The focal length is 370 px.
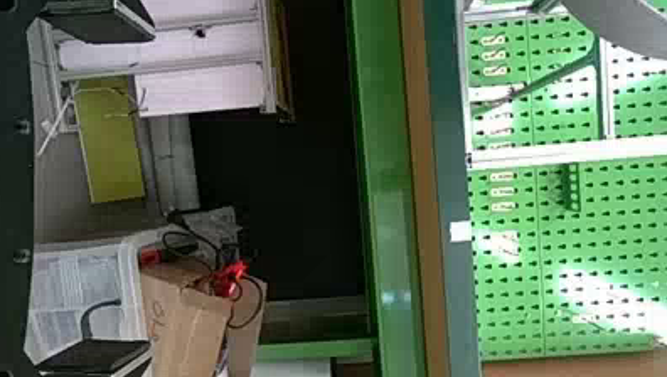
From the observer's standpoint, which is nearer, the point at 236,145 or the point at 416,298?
the point at 416,298

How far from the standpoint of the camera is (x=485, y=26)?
1185mm

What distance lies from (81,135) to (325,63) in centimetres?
76.1

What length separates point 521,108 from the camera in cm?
118.5

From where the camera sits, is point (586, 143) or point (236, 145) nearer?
point (586, 143)

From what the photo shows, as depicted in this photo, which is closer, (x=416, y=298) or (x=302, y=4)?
(x=416, y=298)

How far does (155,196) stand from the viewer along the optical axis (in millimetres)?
1202

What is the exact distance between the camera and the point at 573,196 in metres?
1.150

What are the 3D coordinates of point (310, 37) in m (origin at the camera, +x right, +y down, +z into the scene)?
(-0.078, -0.521, 1.261)

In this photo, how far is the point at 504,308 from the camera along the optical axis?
1.217 m

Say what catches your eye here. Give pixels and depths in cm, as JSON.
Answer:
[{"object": "cardboard box", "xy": [182, 315], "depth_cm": 68.1}]

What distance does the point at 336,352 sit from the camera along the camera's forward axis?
43.76 inches

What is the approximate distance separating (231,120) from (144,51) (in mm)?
425

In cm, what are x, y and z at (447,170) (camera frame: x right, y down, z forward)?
(10.8, -1.7, 34.6)

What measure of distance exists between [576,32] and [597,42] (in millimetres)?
540

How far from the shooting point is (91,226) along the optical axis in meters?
0.961

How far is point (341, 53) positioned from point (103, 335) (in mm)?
1049

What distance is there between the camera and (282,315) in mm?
1328
